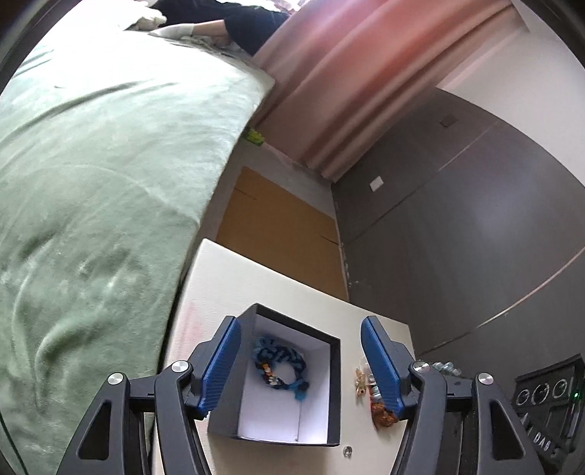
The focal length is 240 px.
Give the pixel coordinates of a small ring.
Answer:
(348,451)

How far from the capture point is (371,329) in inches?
3.85

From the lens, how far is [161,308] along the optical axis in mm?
192

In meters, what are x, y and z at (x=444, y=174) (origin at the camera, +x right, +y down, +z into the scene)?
(0.710, -0.316, 0.926)

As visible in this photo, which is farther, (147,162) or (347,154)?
(347,154)

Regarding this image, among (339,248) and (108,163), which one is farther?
(339,248)

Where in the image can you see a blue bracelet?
(280, 366)

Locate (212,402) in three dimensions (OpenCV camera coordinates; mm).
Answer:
(-29, 58, 66)

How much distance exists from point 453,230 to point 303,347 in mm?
847

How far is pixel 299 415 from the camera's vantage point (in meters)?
0.197

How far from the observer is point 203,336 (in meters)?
0.198

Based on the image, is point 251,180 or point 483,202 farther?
point 251,180

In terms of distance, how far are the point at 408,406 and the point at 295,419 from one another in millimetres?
194

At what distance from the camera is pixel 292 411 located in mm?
196

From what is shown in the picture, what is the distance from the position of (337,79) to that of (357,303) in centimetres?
127.0

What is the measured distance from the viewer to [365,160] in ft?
5.077

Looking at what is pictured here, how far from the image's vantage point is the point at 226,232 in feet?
2.947

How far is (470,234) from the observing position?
0.705 metres

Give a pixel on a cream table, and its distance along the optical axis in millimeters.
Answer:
(236, 275), 268 millimeters

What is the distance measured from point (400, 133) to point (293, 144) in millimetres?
722

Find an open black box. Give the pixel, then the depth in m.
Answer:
[334, 375], 0.198 m

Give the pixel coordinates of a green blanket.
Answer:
(87,183)
